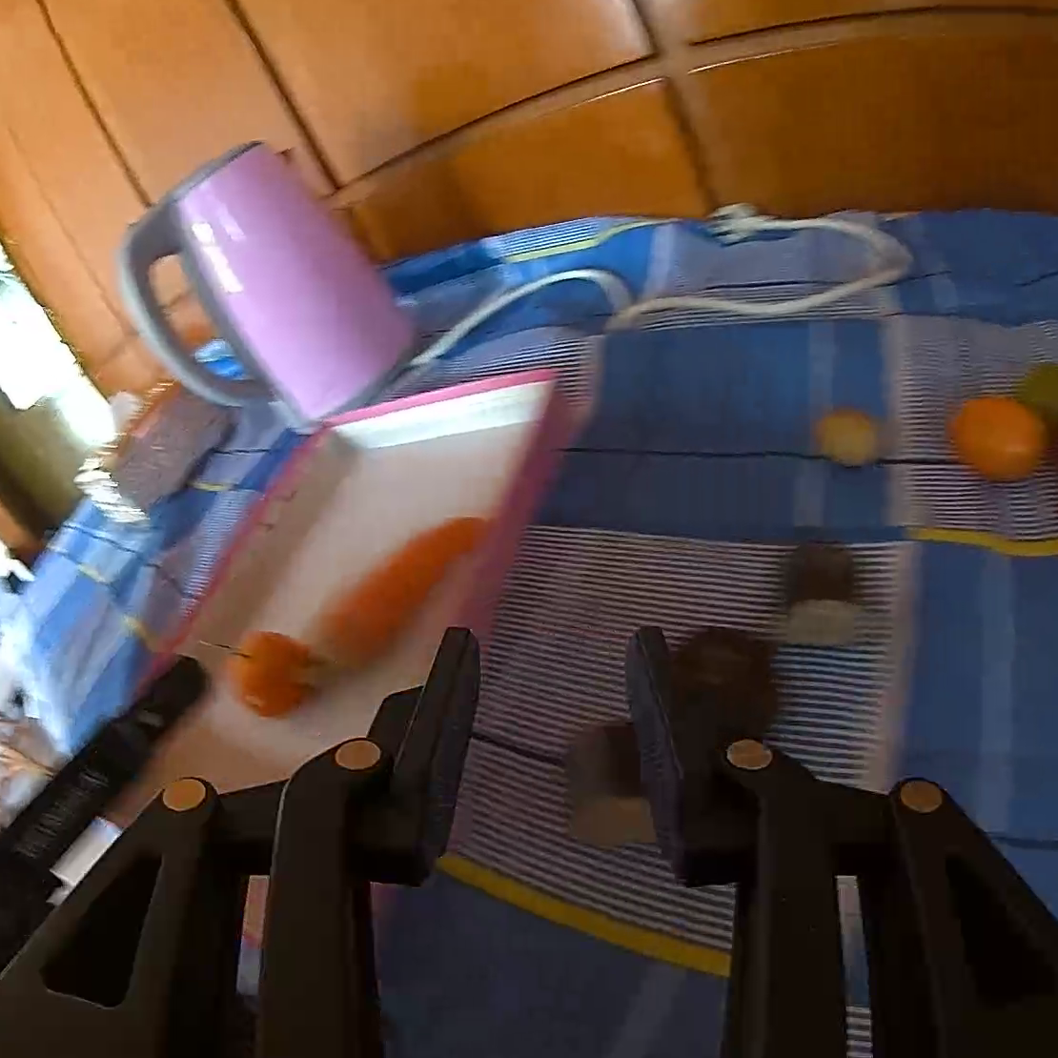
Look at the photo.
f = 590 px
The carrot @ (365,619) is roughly 26 mm across.
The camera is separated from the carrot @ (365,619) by 234 mm.
